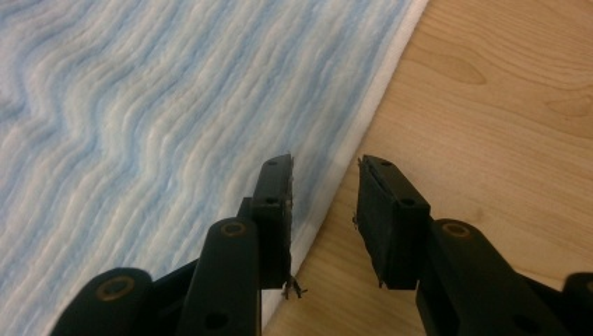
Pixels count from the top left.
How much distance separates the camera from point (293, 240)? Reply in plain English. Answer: The camera is separated from point (293, 240) by 0.130 metres.
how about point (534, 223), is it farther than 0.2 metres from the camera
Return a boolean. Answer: False
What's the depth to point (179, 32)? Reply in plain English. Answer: In camera coordinates, point (179, 32) has a depth of 0.145 metres.
